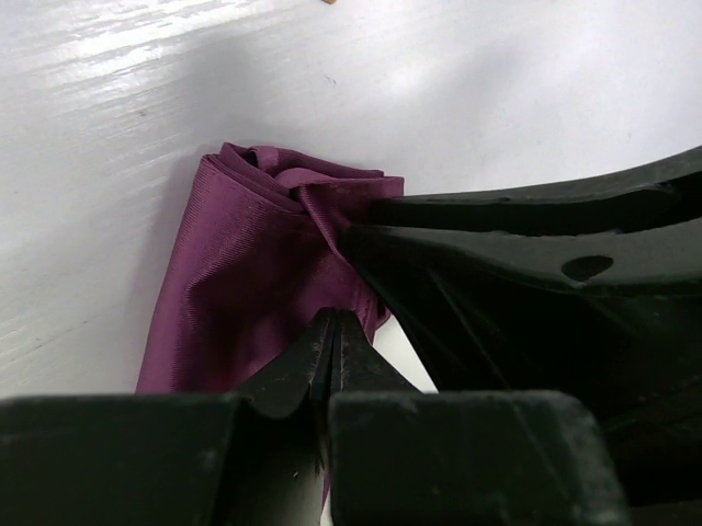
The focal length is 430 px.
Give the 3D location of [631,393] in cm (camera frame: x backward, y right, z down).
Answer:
(-7.8, 5.1, 2.3)

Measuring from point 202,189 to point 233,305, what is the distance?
0.037 m

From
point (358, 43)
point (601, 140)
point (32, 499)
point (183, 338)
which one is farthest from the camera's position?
point (601, 140)

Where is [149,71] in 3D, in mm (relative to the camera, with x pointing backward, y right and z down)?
(-113, -55, -53)

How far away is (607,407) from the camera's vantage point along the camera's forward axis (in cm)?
8.2

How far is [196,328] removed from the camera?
127 millimetres

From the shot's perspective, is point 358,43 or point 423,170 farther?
point 423,170

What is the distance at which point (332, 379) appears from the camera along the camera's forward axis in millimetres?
85

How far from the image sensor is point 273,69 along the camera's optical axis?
0.133 m

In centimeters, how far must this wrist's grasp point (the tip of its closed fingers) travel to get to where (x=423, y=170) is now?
7.8

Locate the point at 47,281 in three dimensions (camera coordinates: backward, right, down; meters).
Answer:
(-0.113, -0.081, 0.003)

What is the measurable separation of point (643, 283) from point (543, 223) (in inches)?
2.04

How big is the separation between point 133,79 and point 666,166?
0.135 m

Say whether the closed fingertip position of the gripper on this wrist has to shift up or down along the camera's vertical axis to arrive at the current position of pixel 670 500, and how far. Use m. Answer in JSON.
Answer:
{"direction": "down", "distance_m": 0.027}

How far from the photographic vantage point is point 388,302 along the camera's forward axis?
130mm

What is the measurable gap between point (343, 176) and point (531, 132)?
12.6 centimetres

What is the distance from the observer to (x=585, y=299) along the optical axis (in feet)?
0.258

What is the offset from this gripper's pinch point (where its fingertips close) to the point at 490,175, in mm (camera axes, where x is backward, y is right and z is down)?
(-66, 75, -63)

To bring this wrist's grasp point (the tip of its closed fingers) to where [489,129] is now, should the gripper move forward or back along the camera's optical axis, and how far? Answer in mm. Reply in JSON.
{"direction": "forward", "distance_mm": 55}

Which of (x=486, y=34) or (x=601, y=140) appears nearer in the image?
(x=486, y=34)

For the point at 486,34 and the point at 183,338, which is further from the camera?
the point at 486,34

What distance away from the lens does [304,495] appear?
2.69 inches

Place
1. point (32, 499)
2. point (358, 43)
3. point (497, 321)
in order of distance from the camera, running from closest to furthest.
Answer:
point (32, 499) < point (497, 321) < point (358, 43)

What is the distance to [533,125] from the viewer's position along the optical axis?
225 mm

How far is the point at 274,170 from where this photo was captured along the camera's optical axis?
136mm

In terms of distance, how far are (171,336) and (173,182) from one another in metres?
0.045

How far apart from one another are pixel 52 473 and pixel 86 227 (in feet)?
0.336
